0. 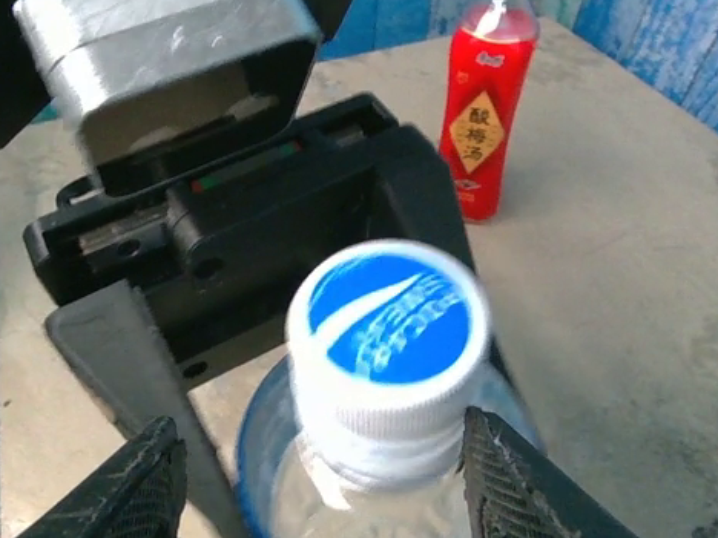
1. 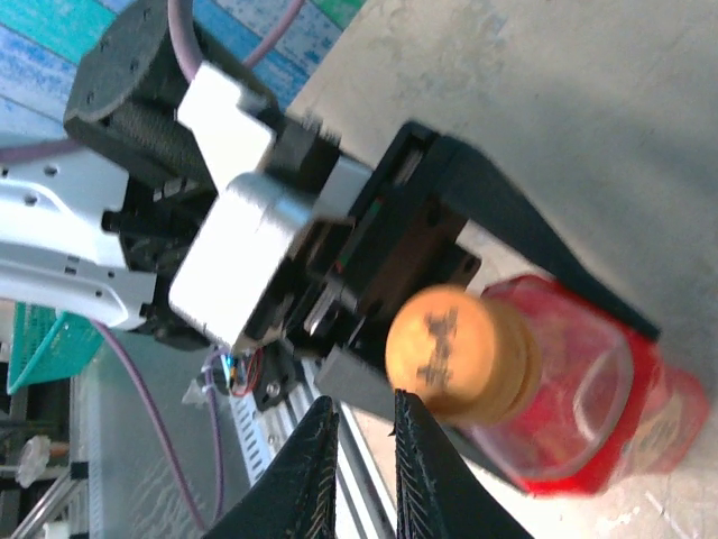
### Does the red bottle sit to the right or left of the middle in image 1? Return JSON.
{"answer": "right"}

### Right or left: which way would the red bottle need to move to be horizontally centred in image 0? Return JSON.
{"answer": "left"}

